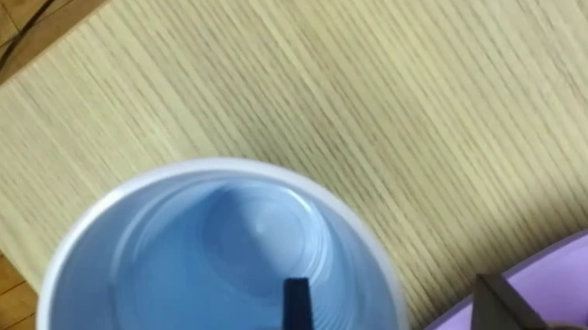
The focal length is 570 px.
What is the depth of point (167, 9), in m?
0.23
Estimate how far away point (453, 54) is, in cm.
23.3
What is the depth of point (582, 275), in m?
0.25
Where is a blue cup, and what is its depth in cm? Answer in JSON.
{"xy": [180, 254], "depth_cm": 22.1}
